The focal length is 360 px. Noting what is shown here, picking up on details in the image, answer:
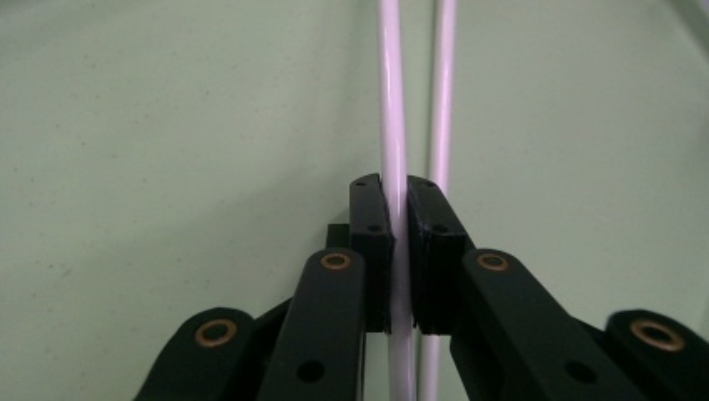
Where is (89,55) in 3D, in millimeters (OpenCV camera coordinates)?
(-73, -40, 99)

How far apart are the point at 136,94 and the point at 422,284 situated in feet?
0.30

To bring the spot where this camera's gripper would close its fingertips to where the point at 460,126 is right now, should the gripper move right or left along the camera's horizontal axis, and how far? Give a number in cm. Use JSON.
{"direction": "right", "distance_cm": 3.2}

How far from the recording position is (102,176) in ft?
0.31

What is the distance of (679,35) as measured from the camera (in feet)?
0.74

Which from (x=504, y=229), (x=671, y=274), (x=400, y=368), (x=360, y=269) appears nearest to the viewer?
(x=360, y=269)

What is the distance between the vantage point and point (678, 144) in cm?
20.0

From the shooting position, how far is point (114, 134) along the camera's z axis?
97 millimetres

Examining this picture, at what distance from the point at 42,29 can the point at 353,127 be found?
0.294 ft

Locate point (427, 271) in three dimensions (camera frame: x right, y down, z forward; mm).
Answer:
(16, 15, 79)

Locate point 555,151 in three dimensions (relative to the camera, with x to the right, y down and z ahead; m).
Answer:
(0.090, -0.022, 0.162)

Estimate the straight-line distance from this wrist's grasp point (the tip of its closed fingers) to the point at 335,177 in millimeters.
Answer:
20

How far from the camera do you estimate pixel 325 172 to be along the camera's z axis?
0.385 feet

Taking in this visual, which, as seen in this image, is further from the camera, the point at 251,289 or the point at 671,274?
the point at 671,274

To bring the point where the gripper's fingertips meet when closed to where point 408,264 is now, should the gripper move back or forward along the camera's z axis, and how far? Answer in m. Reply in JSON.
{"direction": "back", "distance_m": 0.021}

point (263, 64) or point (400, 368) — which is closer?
point (400, 368)

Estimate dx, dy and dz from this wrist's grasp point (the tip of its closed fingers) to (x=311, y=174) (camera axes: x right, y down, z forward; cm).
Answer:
(-2.3, -1.0, 0.4)

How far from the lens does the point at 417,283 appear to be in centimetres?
8.3

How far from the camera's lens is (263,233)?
106 millimetres

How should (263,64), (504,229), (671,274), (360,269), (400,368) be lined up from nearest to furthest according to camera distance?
(360,269), (400,368), (263,64), (504,229), (671,274)

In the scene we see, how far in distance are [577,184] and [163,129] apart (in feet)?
0.55

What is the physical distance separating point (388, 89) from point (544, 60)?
109 millimetres

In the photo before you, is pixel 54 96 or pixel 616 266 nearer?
pixel 54 96

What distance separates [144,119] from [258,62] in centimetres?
3.9

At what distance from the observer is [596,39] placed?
7.62 inches

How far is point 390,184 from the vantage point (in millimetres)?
98
